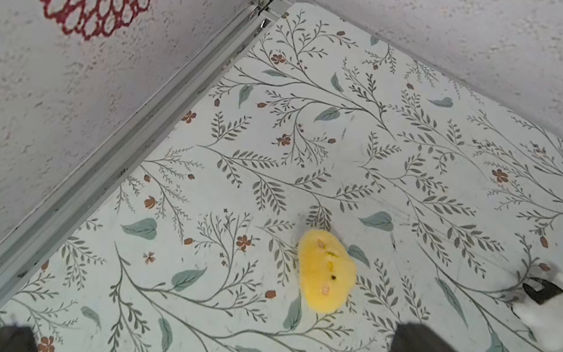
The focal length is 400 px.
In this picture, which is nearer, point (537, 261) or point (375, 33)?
point (537, 261)

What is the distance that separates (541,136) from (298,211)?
0.290 m

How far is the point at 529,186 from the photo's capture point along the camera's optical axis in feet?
1.470

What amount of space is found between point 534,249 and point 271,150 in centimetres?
25.8

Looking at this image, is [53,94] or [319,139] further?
[319,139]

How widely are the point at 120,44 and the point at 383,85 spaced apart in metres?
0.302

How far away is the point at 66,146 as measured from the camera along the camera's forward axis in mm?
389

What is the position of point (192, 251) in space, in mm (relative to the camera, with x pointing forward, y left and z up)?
(361, 83, -62)

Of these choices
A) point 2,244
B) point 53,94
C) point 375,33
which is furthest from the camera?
point 375,33

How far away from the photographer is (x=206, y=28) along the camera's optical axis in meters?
0.509

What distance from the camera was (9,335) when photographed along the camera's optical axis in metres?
0.081

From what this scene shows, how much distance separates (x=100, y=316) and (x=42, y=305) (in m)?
0.050

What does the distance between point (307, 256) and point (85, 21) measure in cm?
27.4

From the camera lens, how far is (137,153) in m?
0.411

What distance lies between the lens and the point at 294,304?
358 millimetres

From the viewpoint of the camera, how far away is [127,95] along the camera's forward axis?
433 mm

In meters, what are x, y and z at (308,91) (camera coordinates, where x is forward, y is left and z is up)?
(0.459, -0.027, 0.093)

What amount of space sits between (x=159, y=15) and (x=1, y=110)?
0.608 ft

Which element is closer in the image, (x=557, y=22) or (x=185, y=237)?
(x=185, y=237)

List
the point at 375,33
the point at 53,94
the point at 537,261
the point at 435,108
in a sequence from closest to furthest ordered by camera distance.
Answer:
the point at 53,94, the point at 537,261, the point at 435,108, the point at 375,33

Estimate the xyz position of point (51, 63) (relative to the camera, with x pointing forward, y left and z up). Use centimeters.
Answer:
(31.1, 20.0, 9.1)

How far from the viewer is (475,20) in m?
0.471

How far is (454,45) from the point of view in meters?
0.504
